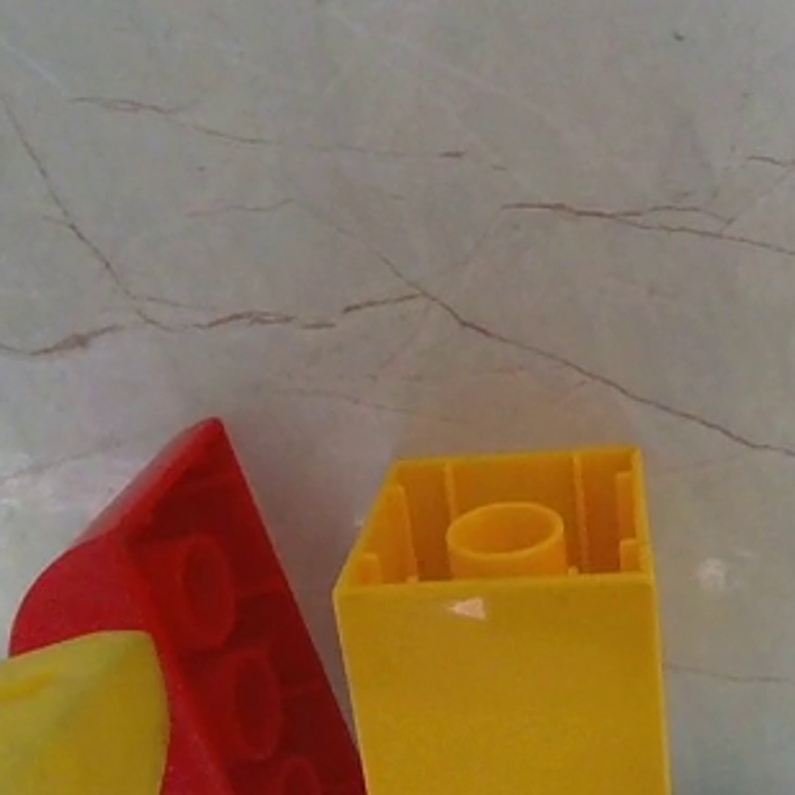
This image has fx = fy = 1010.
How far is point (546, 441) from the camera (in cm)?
12.7
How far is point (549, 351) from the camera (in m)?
0.124
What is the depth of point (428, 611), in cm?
9.9
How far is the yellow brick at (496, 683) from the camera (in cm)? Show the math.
Actual size ≈ 3.1 cm
Endpoints: (350, 693), (663, 672)
Size in the image = √((663 − 350)² + (693 − 672)²) = 314 px
Distance from the camera = focal length × actual size / size in the image = 1010 × 3.1 / 314 = 10.0 cm
